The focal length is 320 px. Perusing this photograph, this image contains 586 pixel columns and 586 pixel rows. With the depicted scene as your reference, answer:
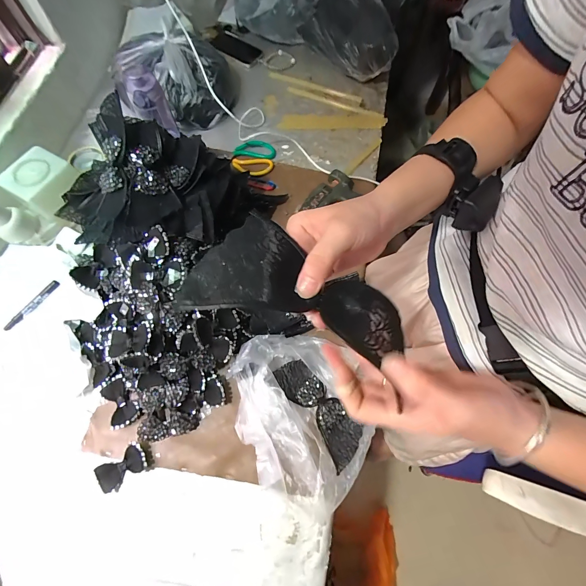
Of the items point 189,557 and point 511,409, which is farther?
point 189,557

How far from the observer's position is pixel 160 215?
1.846ft

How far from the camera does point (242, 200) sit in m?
0.651

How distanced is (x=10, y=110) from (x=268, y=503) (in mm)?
974

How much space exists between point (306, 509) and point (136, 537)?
28.3 cm

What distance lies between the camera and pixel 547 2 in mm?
241

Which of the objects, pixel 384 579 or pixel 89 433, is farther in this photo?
pixel 384 579

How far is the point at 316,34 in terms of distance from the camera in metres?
0.880

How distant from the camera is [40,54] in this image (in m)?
0.758

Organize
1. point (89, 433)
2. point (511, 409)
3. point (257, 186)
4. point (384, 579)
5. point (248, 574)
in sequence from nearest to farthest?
1. point (511, 409)
2. point (248, 574)
3. point (89, 433)
4. point (257, 186)
5. point (384, 579)

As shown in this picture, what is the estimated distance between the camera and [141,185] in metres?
0.559

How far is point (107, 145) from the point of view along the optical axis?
1.807 feet

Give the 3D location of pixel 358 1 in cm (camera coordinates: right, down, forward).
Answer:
(17.0, -76.1, 82.3)

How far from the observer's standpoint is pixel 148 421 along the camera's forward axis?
56.2 cm

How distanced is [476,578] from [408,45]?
6.099 ft

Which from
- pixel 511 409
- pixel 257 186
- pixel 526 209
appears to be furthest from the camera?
pixel 257 186

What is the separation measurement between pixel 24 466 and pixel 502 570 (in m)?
1.430

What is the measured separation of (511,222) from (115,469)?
677mm

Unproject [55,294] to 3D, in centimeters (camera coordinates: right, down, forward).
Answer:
(-46.3, 0.3, 61.6)

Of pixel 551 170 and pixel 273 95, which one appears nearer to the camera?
pixel 551 170

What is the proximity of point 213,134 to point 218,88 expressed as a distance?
0.109 m

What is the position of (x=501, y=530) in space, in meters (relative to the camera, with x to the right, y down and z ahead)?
(0.723, 0.824, 1.097)

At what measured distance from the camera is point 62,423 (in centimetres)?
57.3
